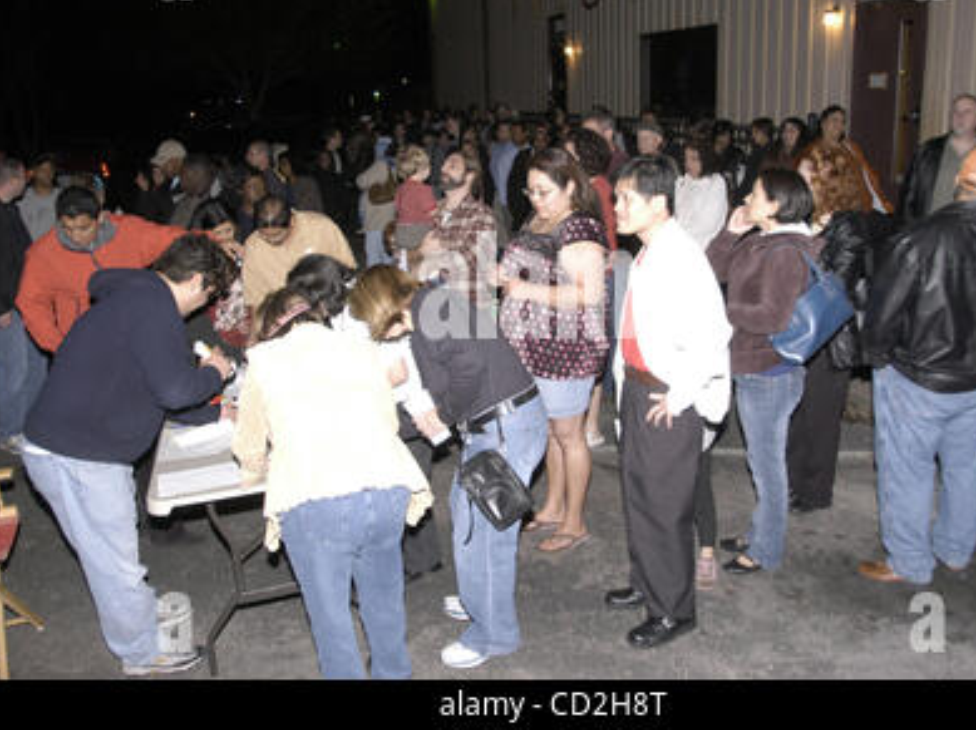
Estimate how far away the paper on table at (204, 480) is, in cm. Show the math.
Endpoints: (155, 488), (241, 472)
Real size ~ 33.6 cm
Apparent size = sqrt((241 - 155)**2 + (488 - 472)**2) = 87 px
Focal length ~ 880 px
Depth = focal length * real size / apparent size = 880 * 33.6 / 87 = 339.9 cm
